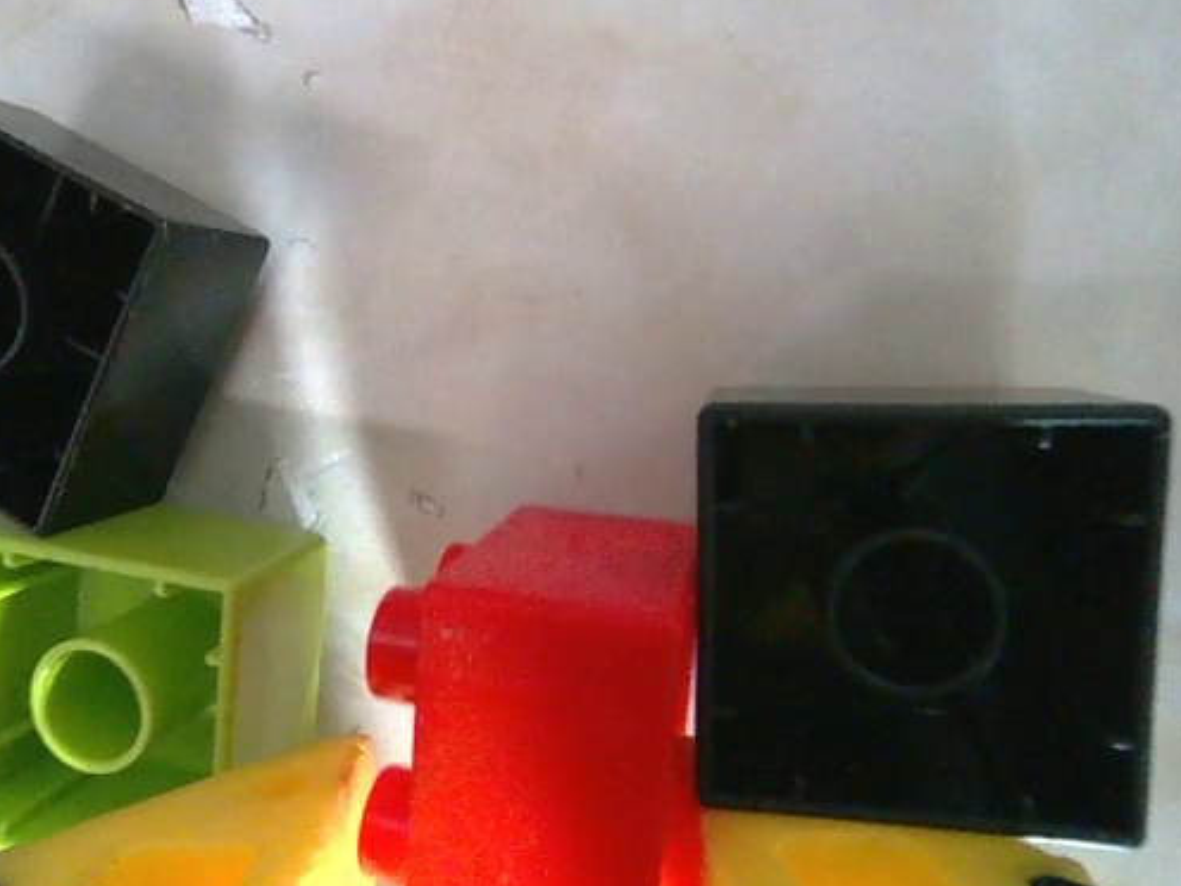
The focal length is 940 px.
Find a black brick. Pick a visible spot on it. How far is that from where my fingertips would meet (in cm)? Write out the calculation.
Where the fingertips would meet: at (516, 783), depth ≈ 9.3 cm
Black brick: at (929, 608), depth ≈ 6.9 cm
Forward = object depth − fingertip depth = 6.9 − 9.3 = -2.4 cm
Right of the fingertips ≈ 3.0 cm
Down from the fingertips ≈ -2.2 cm
Straight-line distance = √(forward² + right² + down²) = √((-2.4)² + 3.0² + (-2.2)²) = 4.4 cm
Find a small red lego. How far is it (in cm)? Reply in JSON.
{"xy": [544, 684], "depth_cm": 6.8}
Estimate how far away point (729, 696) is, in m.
0.072
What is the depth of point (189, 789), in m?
0.078
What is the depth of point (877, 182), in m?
0.086
